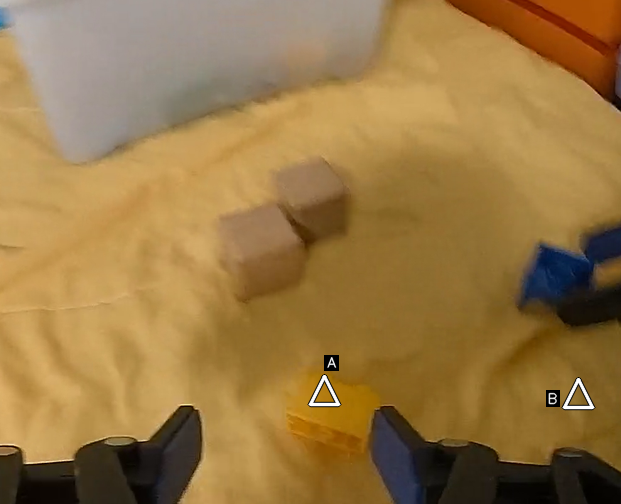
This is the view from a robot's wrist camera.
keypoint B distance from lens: 19.6 centimetres.
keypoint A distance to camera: 18.9 centimetres.
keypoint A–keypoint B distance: 10.7 centimetres.
